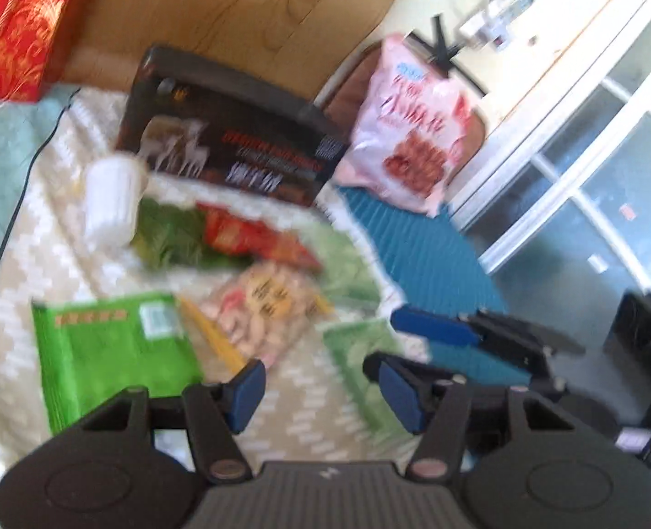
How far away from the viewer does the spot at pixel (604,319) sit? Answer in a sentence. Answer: The camera sees the spot at pixel (604,319) at a depth of 0.473 m.
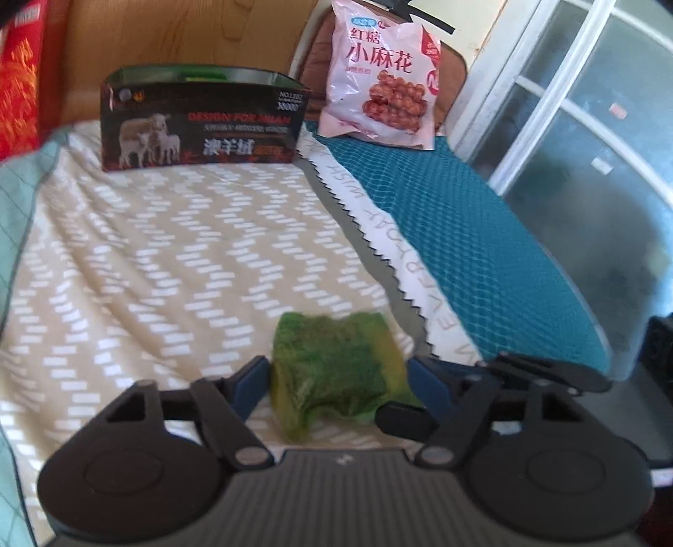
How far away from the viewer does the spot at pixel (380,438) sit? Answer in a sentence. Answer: The camera sees the spot at pixel (380,438) at a depth of 0.156 m.
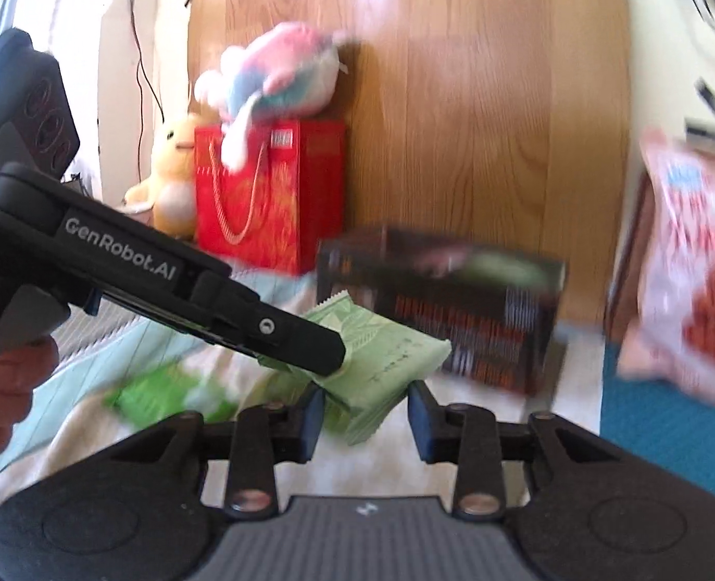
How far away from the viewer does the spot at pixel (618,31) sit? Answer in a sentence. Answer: The camera sees the spot at pixel (618,31) at a depth of 0.282 m.
